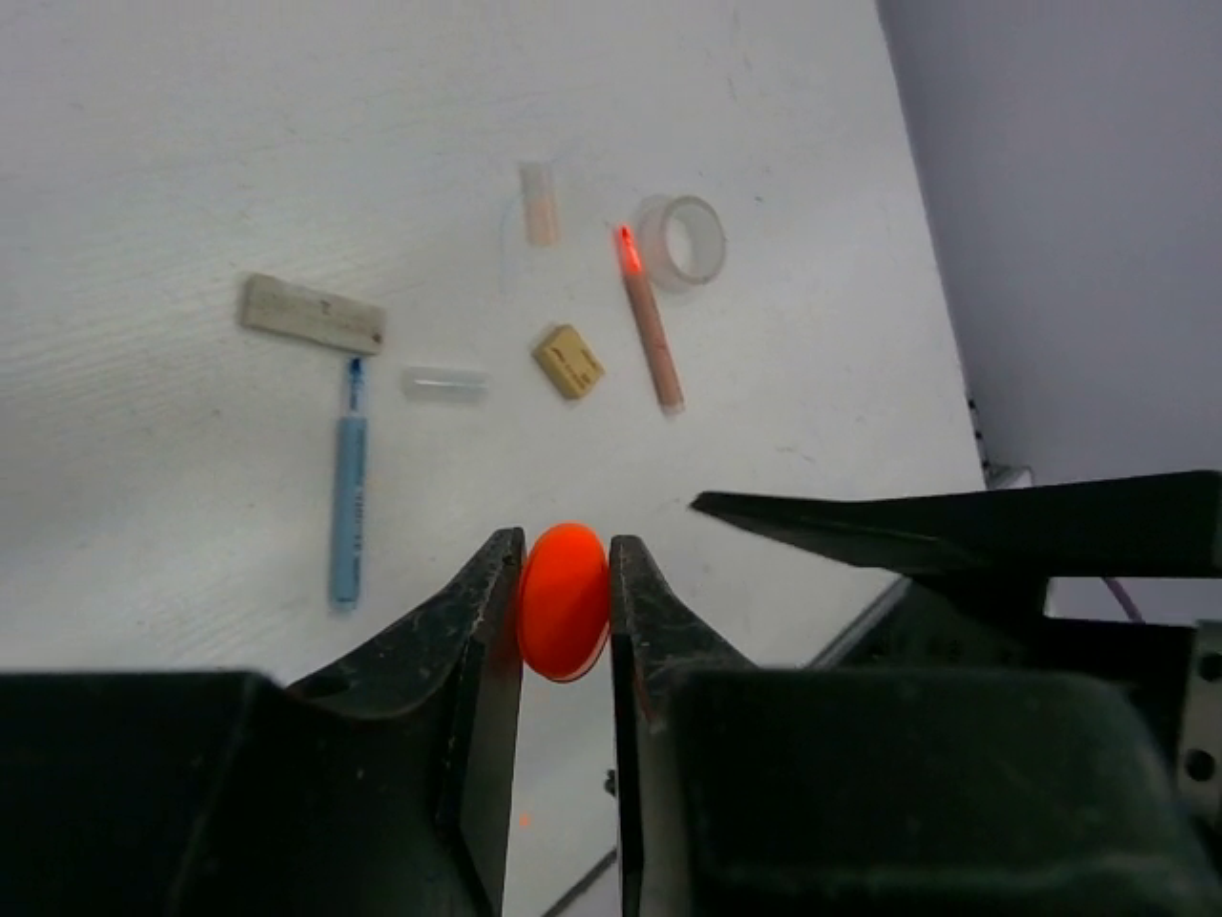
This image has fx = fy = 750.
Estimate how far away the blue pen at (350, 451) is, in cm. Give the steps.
True span ~ 10.5 cm
Opposite edges: (344, 608), (354, 360)
Span in pixels = sqrt((354 - 344)**2 + (608 - 360)**2) = 248 px
Depth = focal length * true span / span in pixels = 750 * 10.5 / 248 = 31.8 cm
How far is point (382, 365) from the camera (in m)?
0.329
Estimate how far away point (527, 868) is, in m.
0.377
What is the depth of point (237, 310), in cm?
29.3
